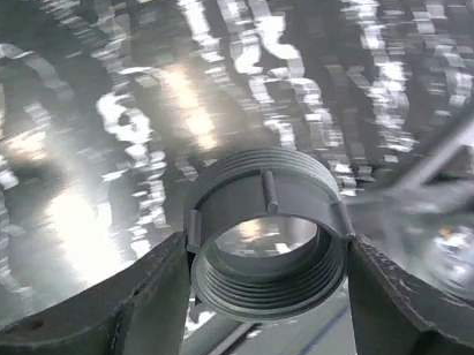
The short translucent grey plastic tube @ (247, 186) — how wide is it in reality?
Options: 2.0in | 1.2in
2.0in
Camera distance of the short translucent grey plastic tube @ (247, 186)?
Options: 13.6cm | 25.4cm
13.6cm
